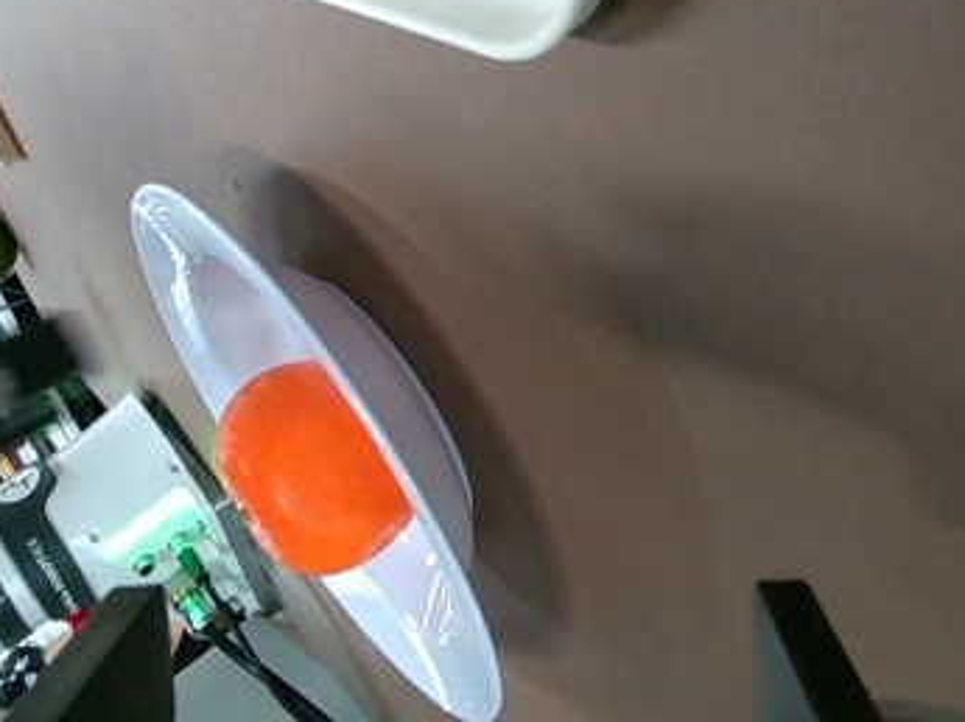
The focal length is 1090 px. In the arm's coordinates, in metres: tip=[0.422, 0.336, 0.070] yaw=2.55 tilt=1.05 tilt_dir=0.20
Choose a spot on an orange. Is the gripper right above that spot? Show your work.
Orange: pixel (320, 493)
Where the gripper would land: (772, 364)
Gap right in the image ≈ -0.120 m
Gap up in the image ≈ -0.147 m
Image right, in the arm's axes = (cos(yaw), sin(yaw)) = (cos(2.55), sin(2.55)) = (-0.830, 0.558)
Image up, in the arm's axes = (-sin(yaw), cos(yaw)) = (-0.558, -0.830)
Move = gap right * image right + gap up * image up = -0.120 * (-0.830, 0.558) + (-0.147) * (-0.558, -0.830) = (0.182, 0.055) m
Goal = tip + move = (0.422, 0.336) + (0.182, 0.055) = (0.604, 0.391) m
Length of the move = sqrt(0.182^2 + 0.055^2) = 0.190 m
Lined up (within 0.02 m)? 0.190 >= 0.02, so no
